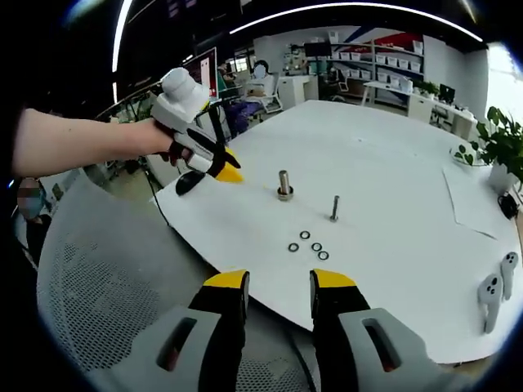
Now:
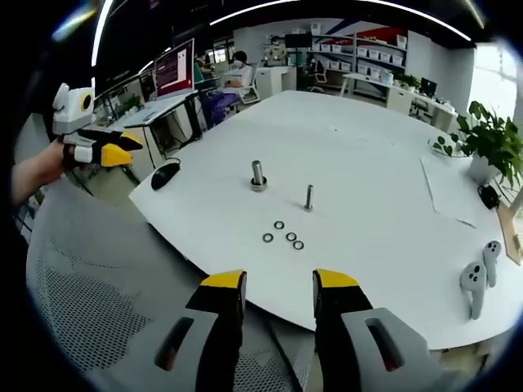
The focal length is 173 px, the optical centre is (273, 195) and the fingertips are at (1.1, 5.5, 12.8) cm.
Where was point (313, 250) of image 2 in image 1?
[337, 260]
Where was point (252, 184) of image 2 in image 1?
[278, 194]
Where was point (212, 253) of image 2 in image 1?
[235, 260]
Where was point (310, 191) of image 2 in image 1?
[337, 202]
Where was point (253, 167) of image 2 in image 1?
[280, 177]
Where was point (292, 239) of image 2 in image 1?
[317, 249]
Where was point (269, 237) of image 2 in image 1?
[295, 247]
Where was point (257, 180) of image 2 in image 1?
[284, 190]
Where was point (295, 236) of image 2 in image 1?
[320, 246]
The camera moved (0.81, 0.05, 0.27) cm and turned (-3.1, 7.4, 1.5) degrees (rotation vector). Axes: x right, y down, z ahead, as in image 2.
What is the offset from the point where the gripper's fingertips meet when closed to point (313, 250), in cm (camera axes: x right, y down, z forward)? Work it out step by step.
Match in image 1: (337, 260)
Lens distortion: small
Without the rotation = (337, 260) rotated by (3.1, -7.4, -1.5) degrees = (313, 246)
Parallax in y = 246 - 250 = -4 px, too small to triangulate
Estimated depth ≈ 27.1 cm
Right of the camera ≈ 6.6 cm
Down from the camera ≈ 9.1 cm
Offset = (right, down, depth) - fingertips = (6.6, 9.1, 27.1) - (1.1, 5.5, 12.8) = (5.5, 3.6, 14.3) cm
Between the fingers? no
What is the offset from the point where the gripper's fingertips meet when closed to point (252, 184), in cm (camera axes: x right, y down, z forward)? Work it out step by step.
Match in image 1: (278, 194)
Lens distortion: small
Without the rotation = (278, 194) rotated by (3.1, -7.4, -1.5) degrees = (255, 185)
Parallax in x = 255 - 252 = 3 px, too small to triangulate
Estimated depth ≈ 37.1 cm
Right of the camera = (x - centre x) * depth / focal length = (252 - 273) * 37.1 / 173 = -4.5 cm
Down from the camera = (y - centre y) * depth / focal length = (184 - 195) * 37.1 / 173 = -2.4 cm
Offset = (right, down, depth) - fingertips = (-4.5, -2.4, 37.1) - (1.1, 5.5, 12.8) = (-5.6, -7.9, 24.3) cm
Between the fingers? no
